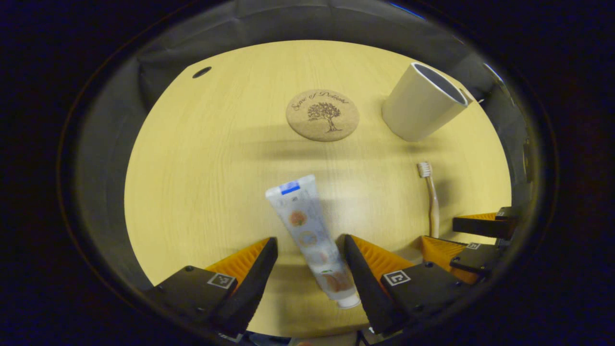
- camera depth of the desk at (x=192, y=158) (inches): 6.6
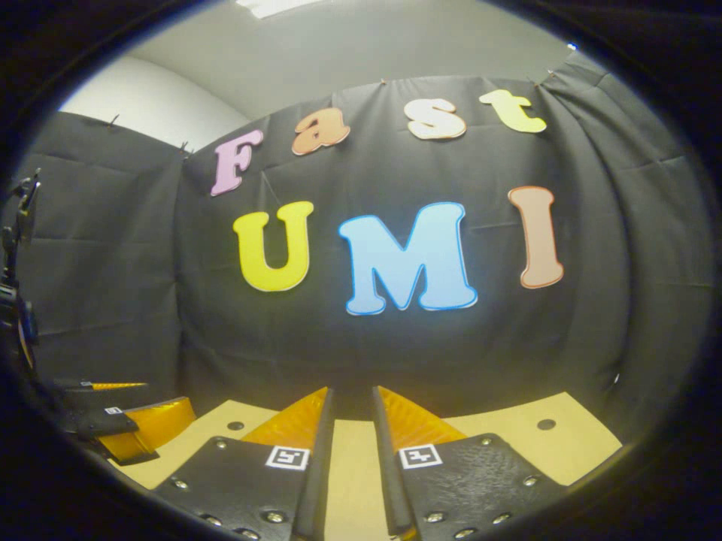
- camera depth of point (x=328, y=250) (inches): 25.2
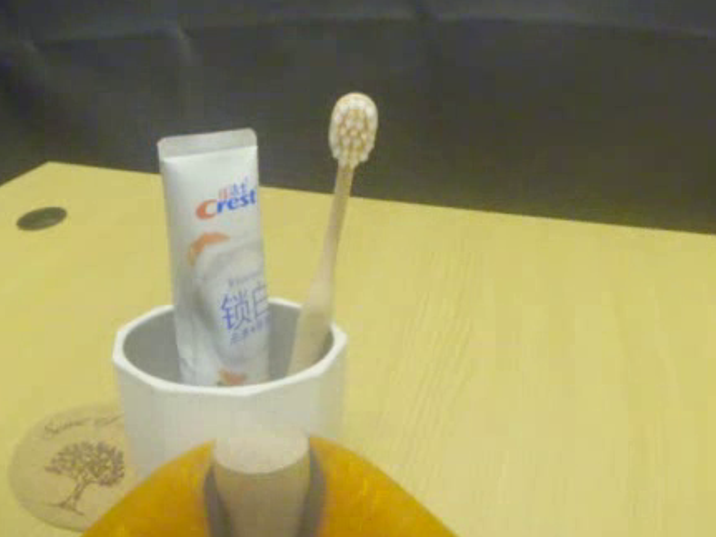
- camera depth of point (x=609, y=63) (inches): 17.4
